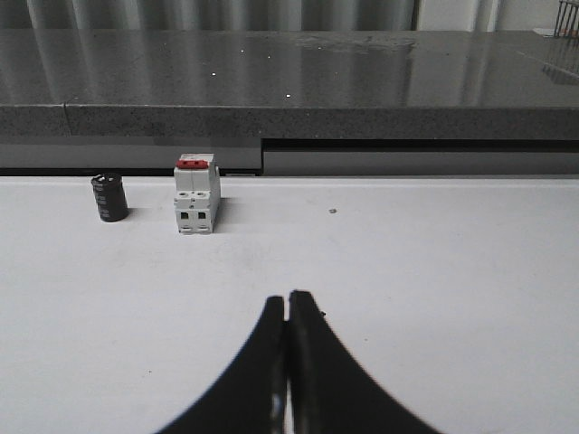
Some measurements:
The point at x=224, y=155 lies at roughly 577 mm from the camera.
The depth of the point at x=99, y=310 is 369 mm.
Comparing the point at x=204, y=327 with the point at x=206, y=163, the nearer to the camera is the point at x=204, y=327.
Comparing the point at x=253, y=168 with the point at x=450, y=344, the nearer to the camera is the point at x=450, y=344.
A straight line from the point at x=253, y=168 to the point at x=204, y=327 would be 280 mm long.
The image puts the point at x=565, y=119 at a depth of 532 mm.
